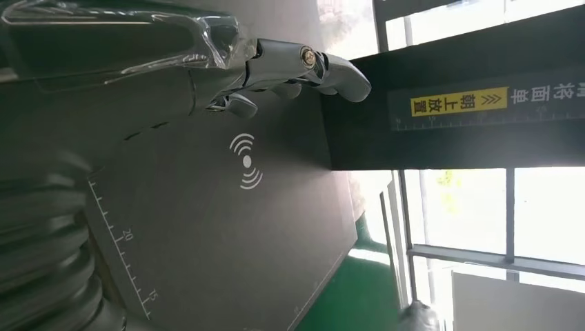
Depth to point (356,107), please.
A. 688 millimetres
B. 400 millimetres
B
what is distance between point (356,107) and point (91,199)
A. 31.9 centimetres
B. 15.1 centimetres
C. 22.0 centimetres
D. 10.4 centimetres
A
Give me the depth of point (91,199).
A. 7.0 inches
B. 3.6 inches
A
